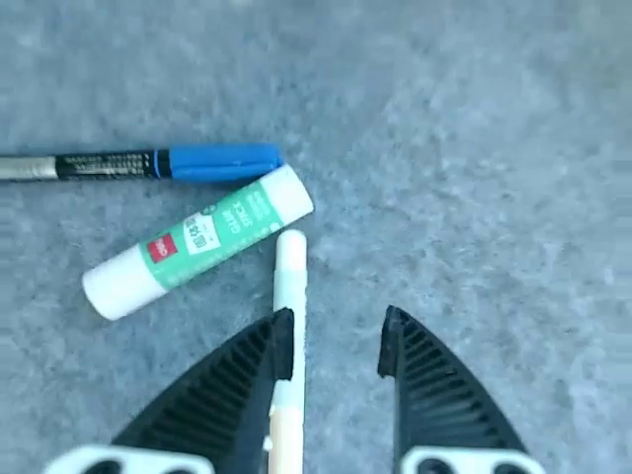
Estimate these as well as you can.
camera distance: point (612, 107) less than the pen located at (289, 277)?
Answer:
no
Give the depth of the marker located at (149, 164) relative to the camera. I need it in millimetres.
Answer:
162 millimetres
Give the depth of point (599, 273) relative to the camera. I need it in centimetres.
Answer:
18.1 centimetres
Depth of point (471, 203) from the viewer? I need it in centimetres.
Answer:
18.0 centimetres
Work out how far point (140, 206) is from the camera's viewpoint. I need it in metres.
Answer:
0.171 metres
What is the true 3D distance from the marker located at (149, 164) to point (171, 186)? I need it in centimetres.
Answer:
1.3 centimetres
